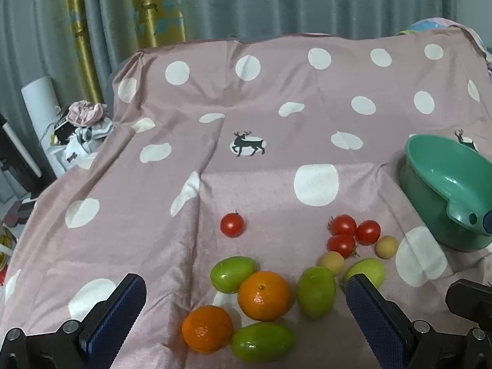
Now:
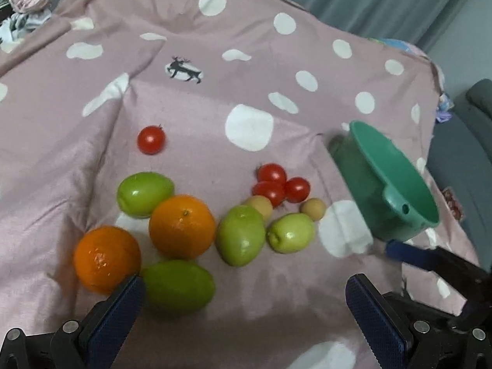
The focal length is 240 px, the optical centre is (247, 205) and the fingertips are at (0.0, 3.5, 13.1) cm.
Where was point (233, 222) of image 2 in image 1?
[305, 285]
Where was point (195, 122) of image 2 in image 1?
[268, 197]
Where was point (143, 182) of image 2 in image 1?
[228, 267]
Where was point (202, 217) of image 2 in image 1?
[275, 287]
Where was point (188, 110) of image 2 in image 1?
[258, 188]
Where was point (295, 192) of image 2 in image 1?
[367, 236]
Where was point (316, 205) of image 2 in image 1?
[387, 243]
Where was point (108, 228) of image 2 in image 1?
[205, 307]
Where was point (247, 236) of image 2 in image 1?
[318, 293]
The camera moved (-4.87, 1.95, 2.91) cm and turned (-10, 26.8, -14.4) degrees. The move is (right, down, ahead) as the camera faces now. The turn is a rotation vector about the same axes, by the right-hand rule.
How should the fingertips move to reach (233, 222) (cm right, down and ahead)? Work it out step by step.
Match in image 1: (305, 285)
Lens distortion: small
Corrected for the turn = (305, 285) rotated by (10, -26.8, 14.4) degrees = (175, 238)
Shift in x = 175 - 233 = -58 px
Pixels from centre = 175 - 247 = -72 px
Depth = (focal length * move right - pixels from centre * move ahead) / shift = (240 * (-4.87) - (-72) * 2.91) / (-58) = (-1168.8 - (-209.52)) / (-58) = -959.28 / (-58) = 16.5 cm
Right of the camera = (x - centre x) * depth / focal length = (233 - 247) * 16.5 / 240 = -1.0 cm
Down from the camera = (y - centre y) * depth / focal length = (222 - 205) * 16.5 / 240 = 1.2 cm
From the fingertips = (right, down, depth) - fingertips = (-1.0, 1.2, 16.5) - (0.0, 3.5, 13.1) = (-1.0, -2.3, 3.4) cm
Between the fingers? no
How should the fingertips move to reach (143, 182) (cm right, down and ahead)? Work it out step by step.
Match in image 1: (228, 267)
Lens distortion: too large to triangulate
Depth by eye ≈ 16.1 cm
Right of the camera ≈ -7.5 cm
Down from the camera ≈ -1.7 cm
From the fingertips = (right, down, depth) - fingertips = (-7.5, -1.7, 16.1) - (0.0, 3.5, 13.1) = (-7.5, -5.2, 3.0) cm
Between the fingers? no
